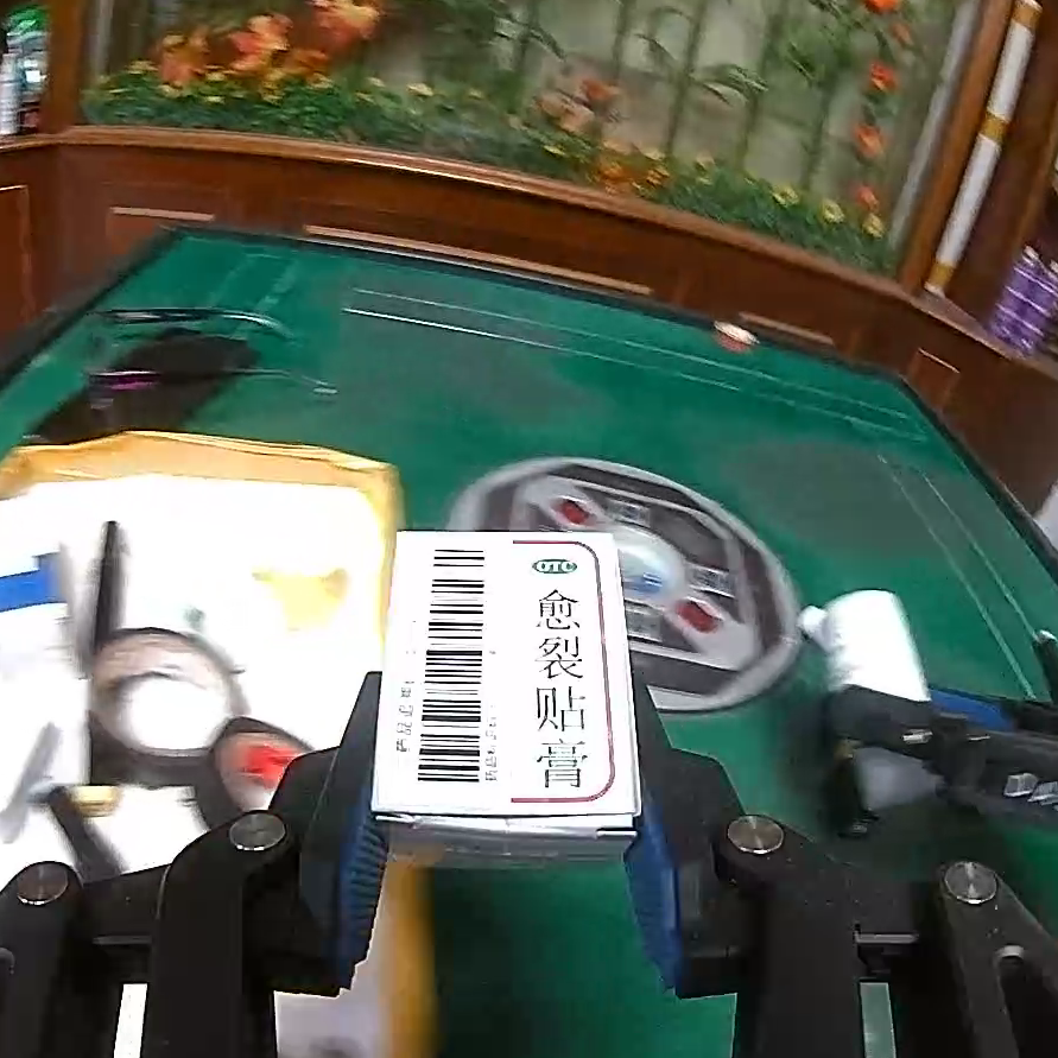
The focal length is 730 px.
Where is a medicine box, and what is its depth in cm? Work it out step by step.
Location: (506, 678)
Edge pixels: (380, 697), (633, 697)
Apparent size = 633 - 380 = 253 px
Physical size ≈ 3.4 cm
Distance from the camera = focal length · physical size / apparent size = 730 · 3.4 / 253 = 9.8 cm
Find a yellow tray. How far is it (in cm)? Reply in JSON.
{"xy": [379, 491], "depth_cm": 31.4}
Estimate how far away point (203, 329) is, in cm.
47.9
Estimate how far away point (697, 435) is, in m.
0.52
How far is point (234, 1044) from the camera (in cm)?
4.5
